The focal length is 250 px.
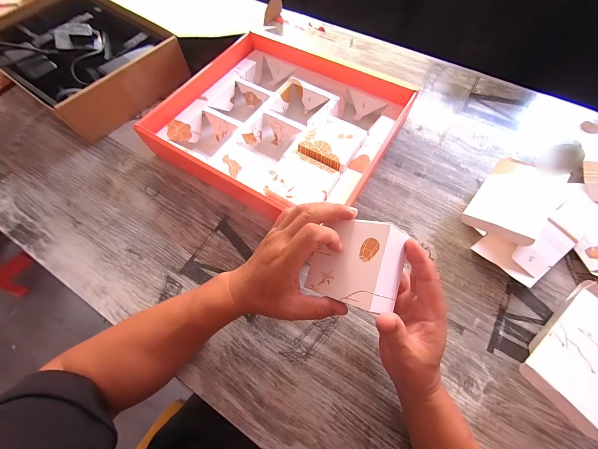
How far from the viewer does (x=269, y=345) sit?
0.34 meters

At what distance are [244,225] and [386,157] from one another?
287 millimetres

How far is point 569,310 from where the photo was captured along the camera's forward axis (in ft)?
1.02

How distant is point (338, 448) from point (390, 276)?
0.714 ft

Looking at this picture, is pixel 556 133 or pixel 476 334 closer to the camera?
pixel 476 334

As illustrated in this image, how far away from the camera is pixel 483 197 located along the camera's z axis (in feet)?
1.22

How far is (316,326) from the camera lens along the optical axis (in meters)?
0.35

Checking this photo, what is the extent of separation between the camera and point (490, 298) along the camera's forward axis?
365 mm

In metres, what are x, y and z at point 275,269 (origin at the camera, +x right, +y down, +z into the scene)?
(-0.024, 0.045, 0.256)

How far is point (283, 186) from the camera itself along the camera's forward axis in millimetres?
385

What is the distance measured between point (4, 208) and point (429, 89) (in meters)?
0.84

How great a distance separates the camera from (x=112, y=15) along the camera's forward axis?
0.59 meters

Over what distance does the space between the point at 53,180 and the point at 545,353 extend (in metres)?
0.78

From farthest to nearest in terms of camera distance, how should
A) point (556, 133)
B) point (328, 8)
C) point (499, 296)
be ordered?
point (328, 8) > point (556, 133) > point (499, 296)

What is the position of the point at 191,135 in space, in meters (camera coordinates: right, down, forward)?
(-0.197, -0.164, 0.469)

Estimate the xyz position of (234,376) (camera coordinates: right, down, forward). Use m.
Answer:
(-0.083, 0.194, 0.327)

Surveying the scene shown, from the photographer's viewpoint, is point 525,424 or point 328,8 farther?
point 328,8

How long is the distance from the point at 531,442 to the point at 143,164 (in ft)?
2.27

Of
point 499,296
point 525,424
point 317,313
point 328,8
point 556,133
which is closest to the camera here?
point 317,313

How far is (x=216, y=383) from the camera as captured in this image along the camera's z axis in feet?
1.06

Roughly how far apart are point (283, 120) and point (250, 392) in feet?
1.39

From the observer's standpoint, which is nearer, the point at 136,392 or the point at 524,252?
the point at 136,392

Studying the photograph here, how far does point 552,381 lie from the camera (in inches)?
10.92
